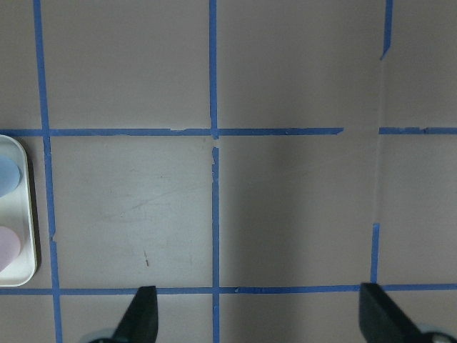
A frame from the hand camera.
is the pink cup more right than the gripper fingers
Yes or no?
No.
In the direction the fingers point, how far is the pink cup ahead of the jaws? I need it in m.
0.291 m.
